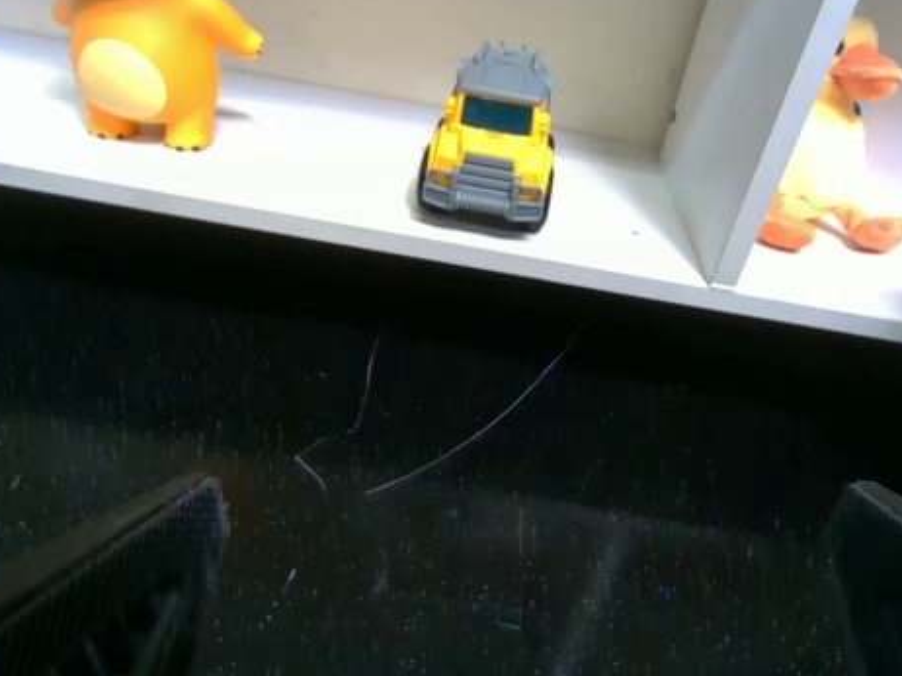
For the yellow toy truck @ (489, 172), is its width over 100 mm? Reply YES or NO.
NO
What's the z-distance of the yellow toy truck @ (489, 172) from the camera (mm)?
281 mm
